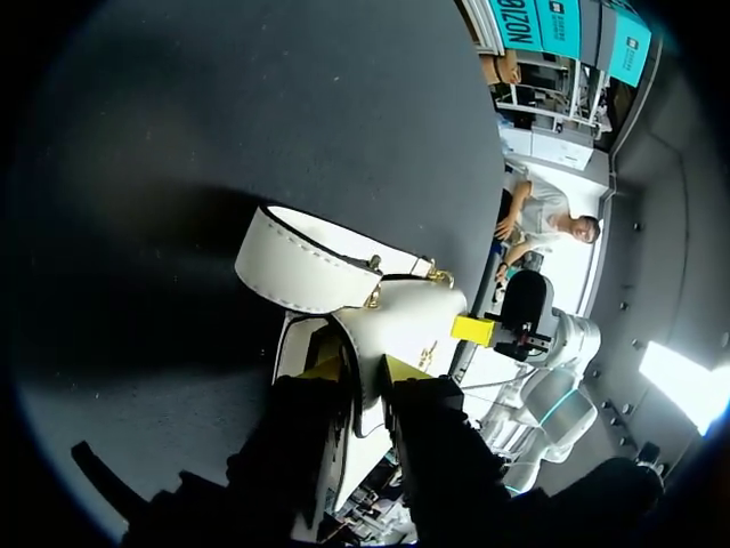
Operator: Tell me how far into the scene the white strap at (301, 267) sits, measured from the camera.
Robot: The depth is 6.3 cm.
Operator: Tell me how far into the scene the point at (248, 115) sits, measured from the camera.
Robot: The depth is 6.4 cm.
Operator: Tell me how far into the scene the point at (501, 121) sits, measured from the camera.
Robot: The depth is 249.6 cm.
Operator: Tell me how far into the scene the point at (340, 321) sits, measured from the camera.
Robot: The depth is 10.0 cm.
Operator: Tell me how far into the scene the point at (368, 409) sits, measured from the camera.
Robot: The depth is 9.4 cm.
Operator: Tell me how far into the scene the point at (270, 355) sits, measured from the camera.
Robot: The depth is 10.9 cm.
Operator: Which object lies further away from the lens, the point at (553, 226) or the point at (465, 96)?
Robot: The point at (553, 226) sits farther back.
